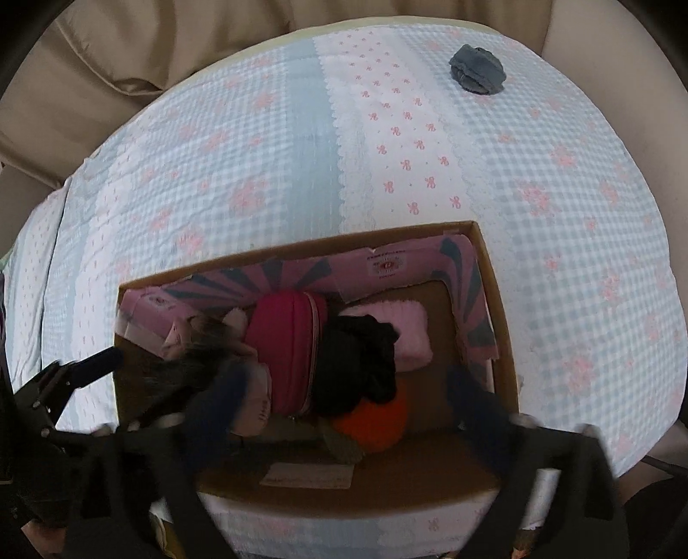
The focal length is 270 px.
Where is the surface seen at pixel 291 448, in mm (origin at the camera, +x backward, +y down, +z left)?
(-198, 134, 46)

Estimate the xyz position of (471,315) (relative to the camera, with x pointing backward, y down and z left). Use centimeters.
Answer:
(-15.5, 1.4, -8.2)

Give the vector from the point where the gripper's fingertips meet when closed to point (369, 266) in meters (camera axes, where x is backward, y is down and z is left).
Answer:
(-0.043, -0.055, -0.015)

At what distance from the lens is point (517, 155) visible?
23.0cm

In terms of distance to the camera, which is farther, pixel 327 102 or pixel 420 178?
pixel 327 102

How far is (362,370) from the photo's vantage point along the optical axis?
17.0cm

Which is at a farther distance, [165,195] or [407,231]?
[165,195]

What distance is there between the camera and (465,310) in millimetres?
167

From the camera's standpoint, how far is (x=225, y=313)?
225 mm

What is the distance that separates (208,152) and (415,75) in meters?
0.329

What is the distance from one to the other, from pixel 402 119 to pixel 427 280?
0.210 m

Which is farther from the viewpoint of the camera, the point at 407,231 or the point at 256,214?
the point at 256,214

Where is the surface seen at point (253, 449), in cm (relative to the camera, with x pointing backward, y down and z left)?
(-19.9, 14.2, 8.2)

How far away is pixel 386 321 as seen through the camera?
0.612 ft

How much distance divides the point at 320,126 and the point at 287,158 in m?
0.063

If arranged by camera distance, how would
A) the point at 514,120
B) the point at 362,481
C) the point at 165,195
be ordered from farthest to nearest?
the point at 165,195
the point at 514,120
the point at 362,481

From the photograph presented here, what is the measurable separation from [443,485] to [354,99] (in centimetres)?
41.1

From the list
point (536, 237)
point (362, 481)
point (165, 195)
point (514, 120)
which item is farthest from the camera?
point (165, 195)

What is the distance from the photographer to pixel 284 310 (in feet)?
0.609

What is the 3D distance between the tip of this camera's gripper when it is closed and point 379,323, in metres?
0.060

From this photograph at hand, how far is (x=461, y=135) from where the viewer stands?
24.7 centimetres

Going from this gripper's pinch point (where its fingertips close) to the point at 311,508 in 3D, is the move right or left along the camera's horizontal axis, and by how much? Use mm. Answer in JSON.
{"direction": "left", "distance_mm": 19}

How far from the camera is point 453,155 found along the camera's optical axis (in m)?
0.243

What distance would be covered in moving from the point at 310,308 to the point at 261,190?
169 mm

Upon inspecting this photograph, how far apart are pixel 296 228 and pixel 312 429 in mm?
190

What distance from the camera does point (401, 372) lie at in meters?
0.202

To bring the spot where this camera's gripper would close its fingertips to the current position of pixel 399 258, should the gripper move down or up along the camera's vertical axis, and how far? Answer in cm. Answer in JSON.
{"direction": "up", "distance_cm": 5.9}
